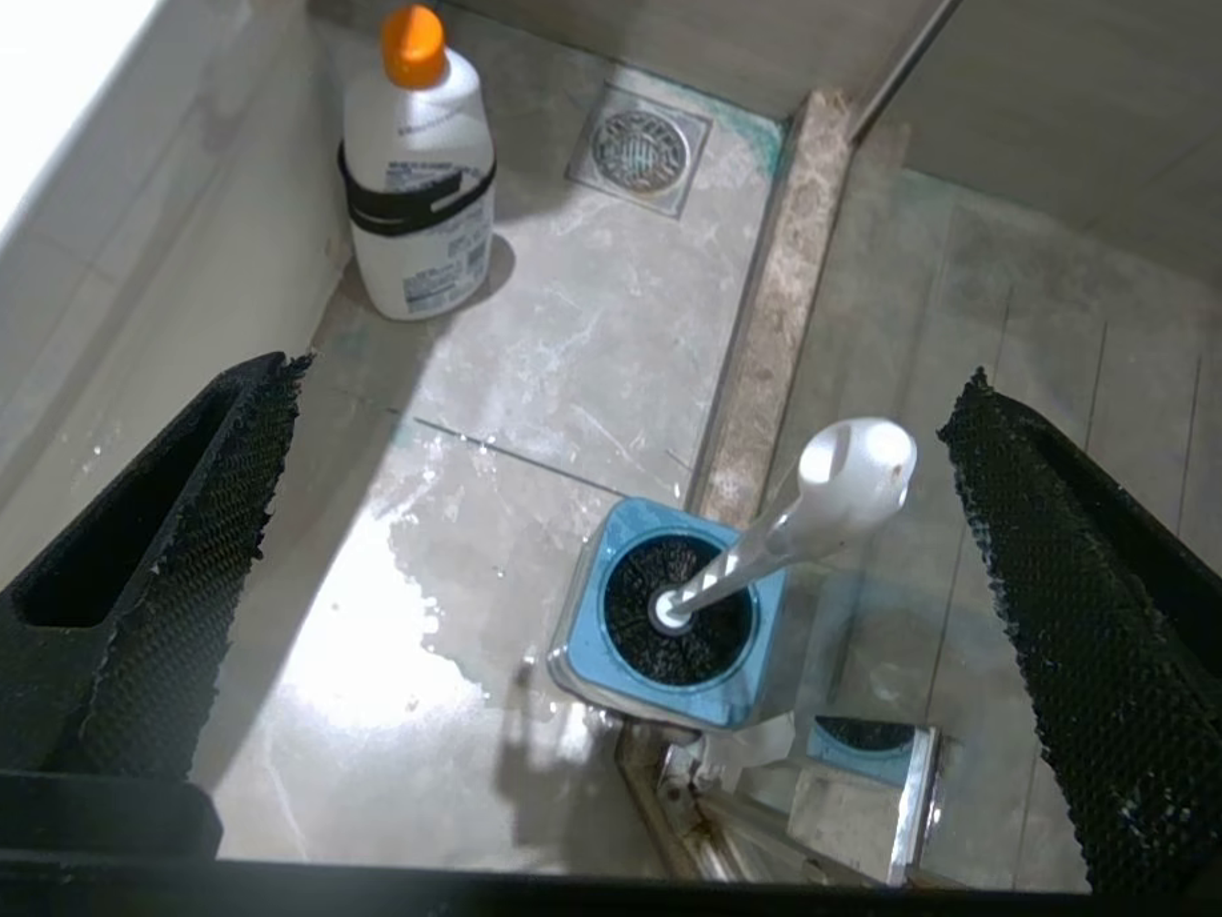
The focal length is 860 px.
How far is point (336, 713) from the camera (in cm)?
57.4
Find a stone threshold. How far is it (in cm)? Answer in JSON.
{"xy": [774, 291], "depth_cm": 64.2}
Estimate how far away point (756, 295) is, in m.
0.65
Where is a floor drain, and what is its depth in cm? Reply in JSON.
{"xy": [638, 152], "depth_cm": 71.6}
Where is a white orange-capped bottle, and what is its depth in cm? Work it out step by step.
Location: (419, 169)
Edges: (345, 174), (492, 150)
Apparent size = sqrt((492 - 345)^2 + (174 - 150)^2) = 149 px
Physical size: about 8.6 cm
Distance = focal length * physical size / apparent size = 860 * 8.6 / 149 = 49.6 cm
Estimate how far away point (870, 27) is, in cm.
60.9
